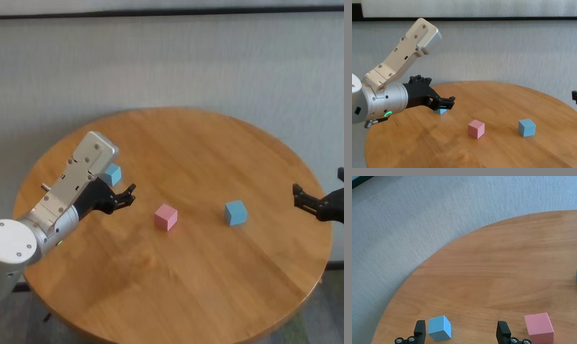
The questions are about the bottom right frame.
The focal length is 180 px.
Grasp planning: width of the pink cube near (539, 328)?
About 3.1 cm
